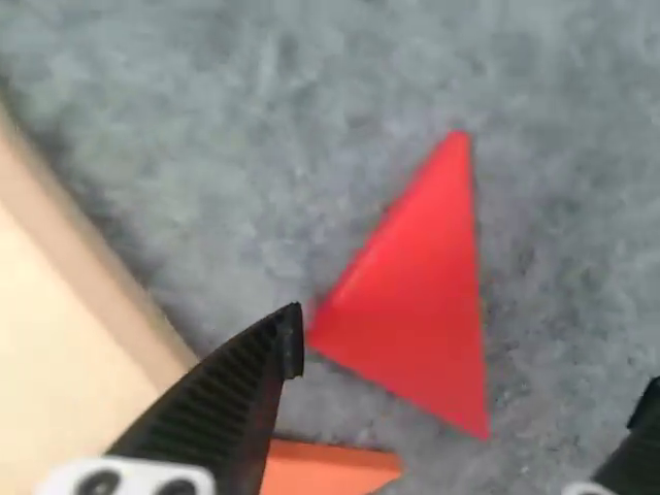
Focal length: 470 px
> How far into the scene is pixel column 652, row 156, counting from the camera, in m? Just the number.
0.136
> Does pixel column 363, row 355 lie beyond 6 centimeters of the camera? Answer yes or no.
yes
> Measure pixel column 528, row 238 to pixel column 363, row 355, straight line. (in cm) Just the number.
5.9
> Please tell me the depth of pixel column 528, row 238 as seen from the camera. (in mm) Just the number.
138
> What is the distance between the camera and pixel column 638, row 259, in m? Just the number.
0.145
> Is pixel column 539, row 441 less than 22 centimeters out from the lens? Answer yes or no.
yes
